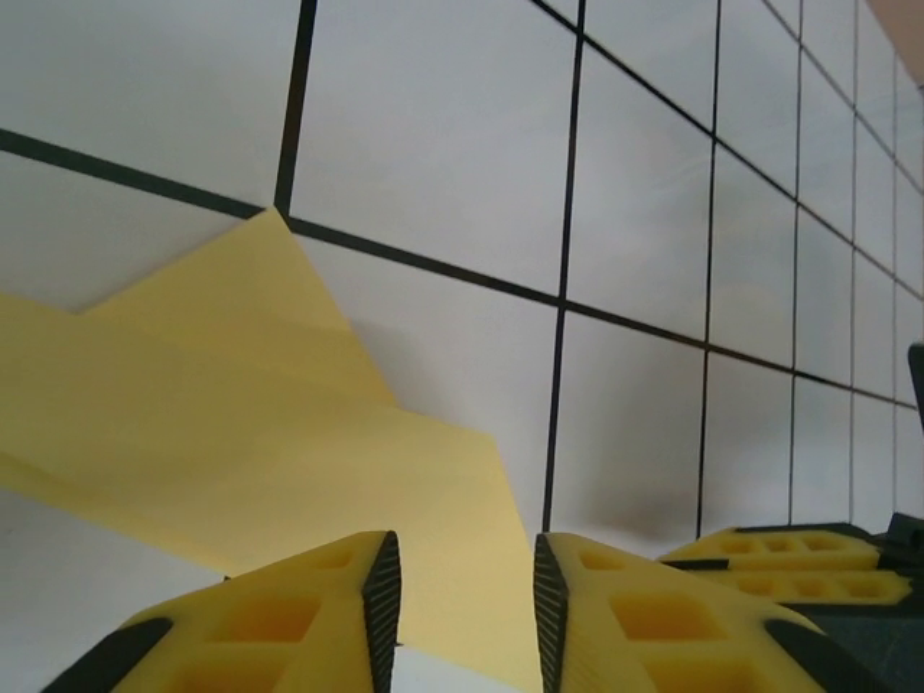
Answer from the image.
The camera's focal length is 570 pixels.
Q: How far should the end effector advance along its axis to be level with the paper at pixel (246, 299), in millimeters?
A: Estimated 49mm.
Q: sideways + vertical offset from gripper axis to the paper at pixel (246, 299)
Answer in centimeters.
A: The gripper should go 4.9cm left and 2.6cm up.
